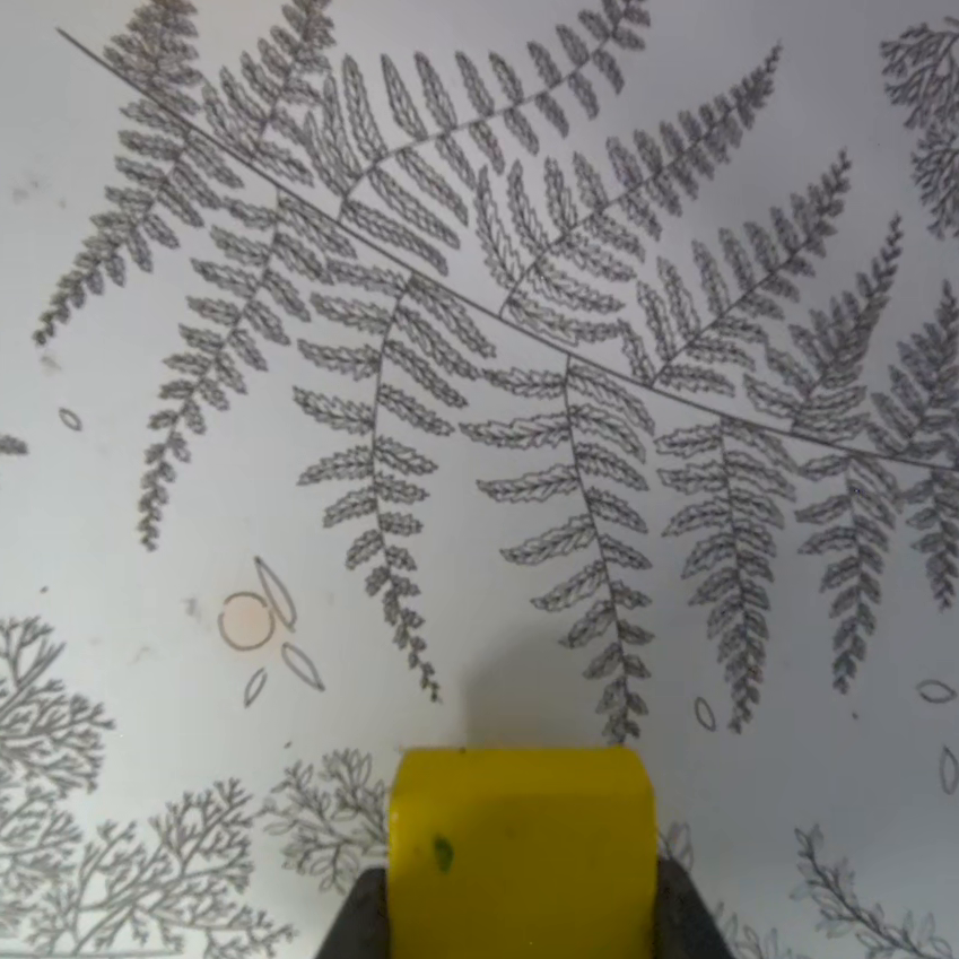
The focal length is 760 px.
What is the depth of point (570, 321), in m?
0.111
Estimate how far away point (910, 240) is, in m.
0.119
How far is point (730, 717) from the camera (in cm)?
11.6
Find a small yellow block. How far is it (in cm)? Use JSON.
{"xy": [521, 830], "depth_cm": 7.9}
